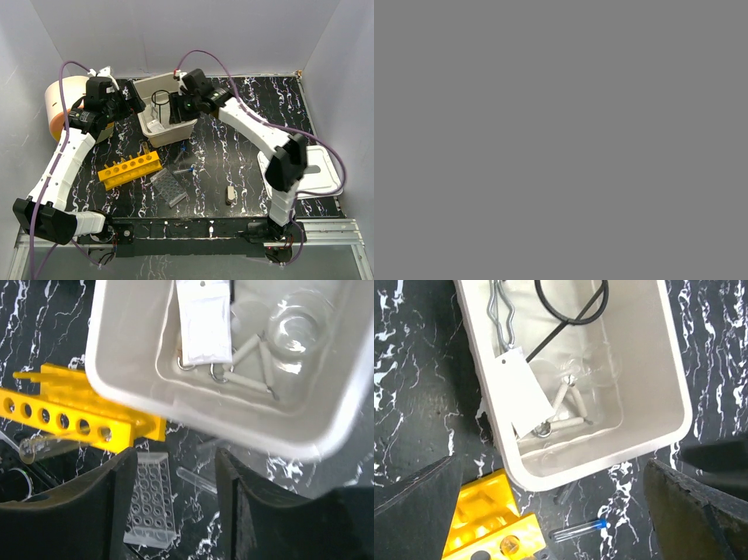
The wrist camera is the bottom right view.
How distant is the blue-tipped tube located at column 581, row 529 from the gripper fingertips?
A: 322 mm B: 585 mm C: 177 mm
A: 322 mm
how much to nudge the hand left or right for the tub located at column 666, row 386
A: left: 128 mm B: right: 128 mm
B: right: 128 mm
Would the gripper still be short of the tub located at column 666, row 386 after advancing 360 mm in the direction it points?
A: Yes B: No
B: No
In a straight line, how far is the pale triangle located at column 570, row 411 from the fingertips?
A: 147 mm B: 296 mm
B: 296 mm
